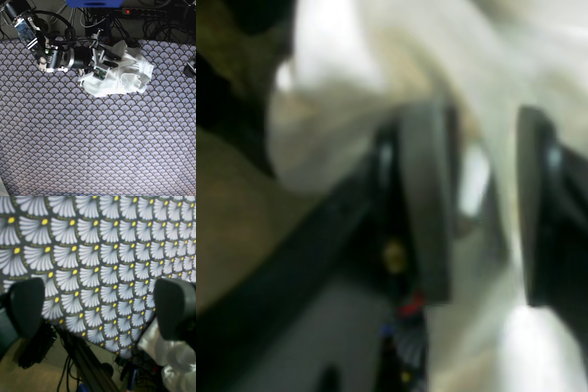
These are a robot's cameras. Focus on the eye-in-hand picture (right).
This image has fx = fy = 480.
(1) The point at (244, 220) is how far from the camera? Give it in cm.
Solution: I'd estimate 111.4 cm.
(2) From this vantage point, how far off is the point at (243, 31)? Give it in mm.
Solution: Around 1196 mm.
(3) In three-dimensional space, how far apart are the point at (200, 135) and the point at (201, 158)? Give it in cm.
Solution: That's roughly 5.9 cm.
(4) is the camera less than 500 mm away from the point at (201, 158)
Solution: no
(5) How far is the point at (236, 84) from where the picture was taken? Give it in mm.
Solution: Around 1175 mm.
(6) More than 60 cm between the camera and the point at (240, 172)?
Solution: yes
